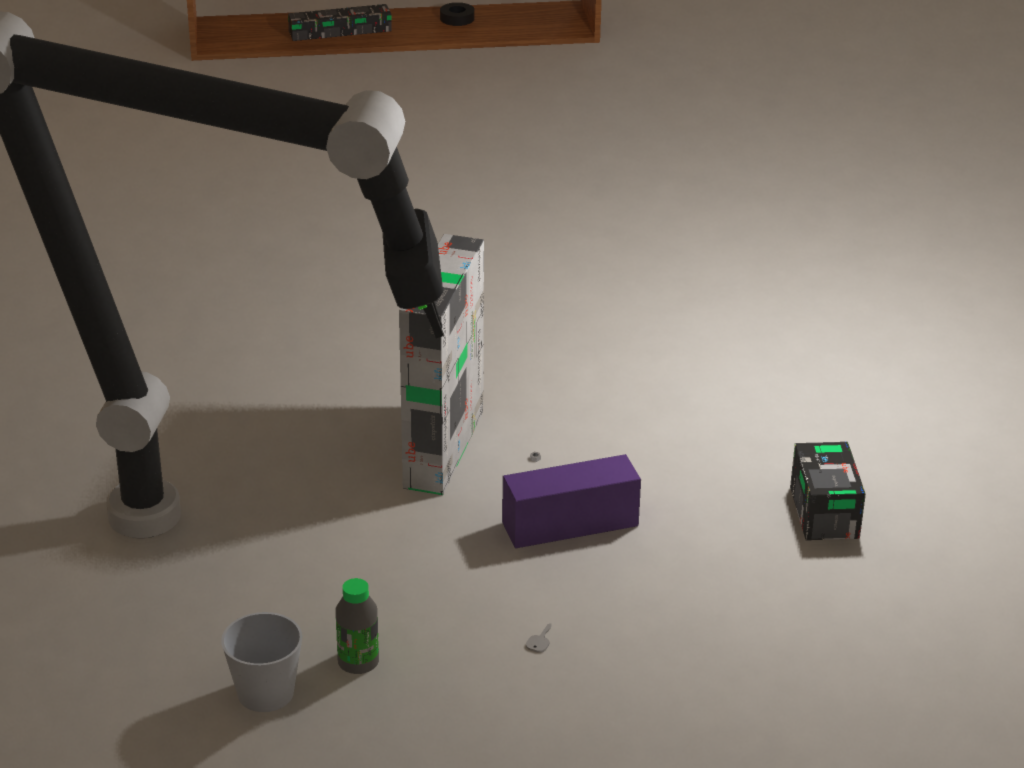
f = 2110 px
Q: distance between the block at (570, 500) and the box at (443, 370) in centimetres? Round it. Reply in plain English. approx 23 cm
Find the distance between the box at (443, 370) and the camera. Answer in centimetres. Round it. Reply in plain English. The camera is 265 cm from the box at (443, 370).
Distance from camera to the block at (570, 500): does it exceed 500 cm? No.
